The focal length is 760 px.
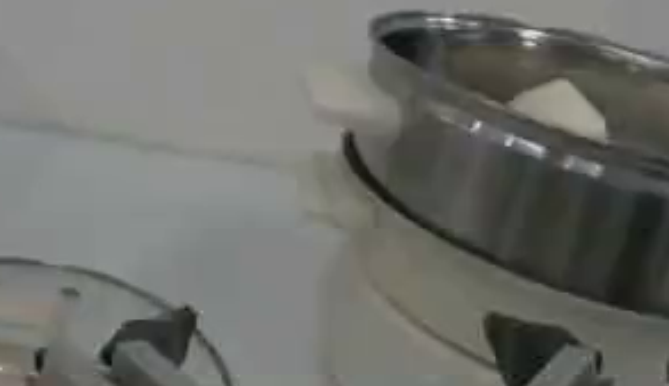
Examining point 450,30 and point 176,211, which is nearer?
point 450,30

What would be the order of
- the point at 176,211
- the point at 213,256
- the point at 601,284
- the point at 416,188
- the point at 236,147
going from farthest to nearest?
the point at 236,147, the point at 176,211, the point at 213,256, the point at 416,188, the point at 601,284

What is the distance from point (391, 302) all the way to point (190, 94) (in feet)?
1.345

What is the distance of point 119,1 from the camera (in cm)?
71.1

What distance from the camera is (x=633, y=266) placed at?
33.3cm

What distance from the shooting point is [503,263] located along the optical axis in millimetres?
354

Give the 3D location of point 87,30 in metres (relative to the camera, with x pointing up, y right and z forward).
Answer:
(0.160, -0.244, 0.724)

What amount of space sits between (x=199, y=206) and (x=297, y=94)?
0.527 feet

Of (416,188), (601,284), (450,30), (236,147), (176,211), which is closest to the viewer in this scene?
(601,284)

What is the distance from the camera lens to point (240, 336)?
1.728 ft

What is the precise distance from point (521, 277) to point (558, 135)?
0.225ft

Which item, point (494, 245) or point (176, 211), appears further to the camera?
point (176, 211)

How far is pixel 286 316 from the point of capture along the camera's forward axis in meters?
0.558

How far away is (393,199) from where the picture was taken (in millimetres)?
396

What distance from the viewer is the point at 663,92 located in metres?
0.537

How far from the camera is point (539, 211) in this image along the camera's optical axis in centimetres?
33.6

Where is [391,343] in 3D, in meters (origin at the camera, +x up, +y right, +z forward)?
(-0.083, 0.031, 0.429)

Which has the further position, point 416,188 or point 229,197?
point 229,197

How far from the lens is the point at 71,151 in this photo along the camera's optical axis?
732mm

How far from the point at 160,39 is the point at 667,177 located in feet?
1.762

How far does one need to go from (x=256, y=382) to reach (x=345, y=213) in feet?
0.452

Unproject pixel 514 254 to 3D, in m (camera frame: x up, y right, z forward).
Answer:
(-0.028, 0.082, 0.350)
